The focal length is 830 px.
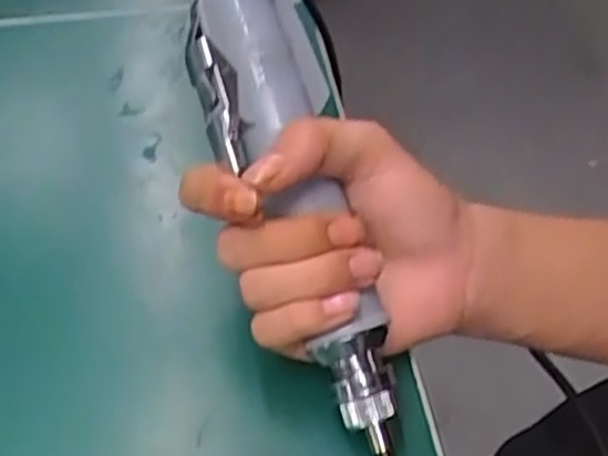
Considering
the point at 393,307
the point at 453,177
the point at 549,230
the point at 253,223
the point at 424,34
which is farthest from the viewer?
the point at 453,177

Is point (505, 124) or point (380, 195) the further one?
point (505, 124)

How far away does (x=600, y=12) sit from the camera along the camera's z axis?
1.391 metres

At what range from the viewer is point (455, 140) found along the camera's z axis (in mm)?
1216

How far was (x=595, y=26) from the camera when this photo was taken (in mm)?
1379

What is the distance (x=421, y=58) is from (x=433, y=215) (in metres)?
0.807

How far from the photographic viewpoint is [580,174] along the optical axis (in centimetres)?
140.9

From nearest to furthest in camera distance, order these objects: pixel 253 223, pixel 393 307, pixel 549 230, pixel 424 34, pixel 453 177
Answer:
pixel 253 223 → pixel 393 307 → pixel 549 230 → pixel 424 34 → pixel 453 177

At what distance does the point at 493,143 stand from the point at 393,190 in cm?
99.5

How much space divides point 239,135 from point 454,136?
3.075 feet

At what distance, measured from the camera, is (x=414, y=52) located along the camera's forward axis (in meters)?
1.082

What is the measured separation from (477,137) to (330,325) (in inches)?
39.41

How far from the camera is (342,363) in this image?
0.306 meters

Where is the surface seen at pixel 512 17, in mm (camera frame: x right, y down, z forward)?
(311, -316, 1232)

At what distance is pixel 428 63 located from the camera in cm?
111.9

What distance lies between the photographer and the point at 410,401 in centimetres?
33.0

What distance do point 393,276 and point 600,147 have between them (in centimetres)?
120.5

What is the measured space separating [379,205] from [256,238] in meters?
0.054

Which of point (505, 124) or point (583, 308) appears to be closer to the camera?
point (583, 308)

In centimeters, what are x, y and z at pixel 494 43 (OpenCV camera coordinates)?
(28.1, -27.2, 121.6)

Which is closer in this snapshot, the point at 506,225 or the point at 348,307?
the point at 348,307

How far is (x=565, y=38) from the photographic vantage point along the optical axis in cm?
132.9

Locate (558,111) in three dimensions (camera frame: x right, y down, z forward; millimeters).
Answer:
(418, -192, 1351)
